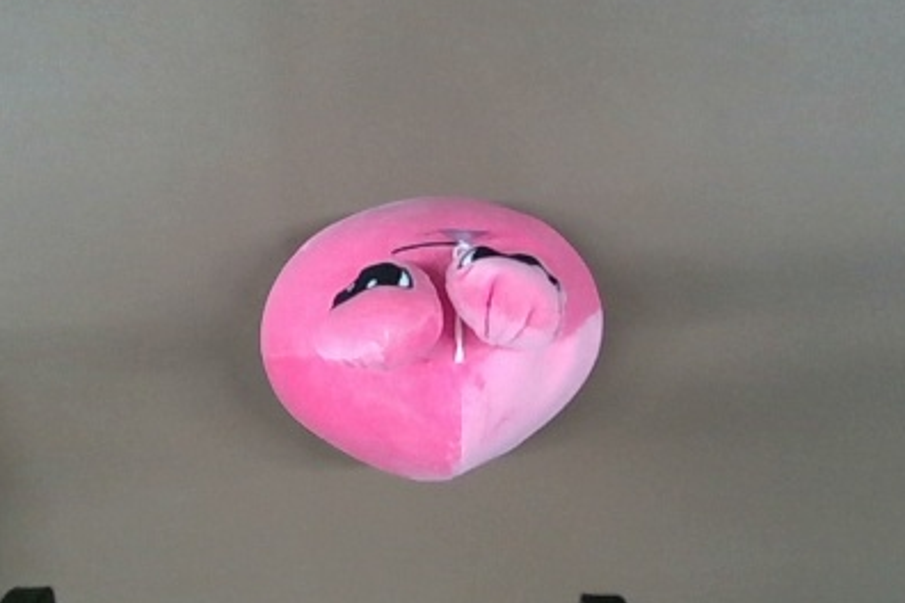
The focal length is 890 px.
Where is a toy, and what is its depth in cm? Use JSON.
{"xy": [433, 327], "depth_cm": 38.8}
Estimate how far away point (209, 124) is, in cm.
54.3
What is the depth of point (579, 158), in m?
0.541
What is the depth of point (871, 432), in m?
0.568
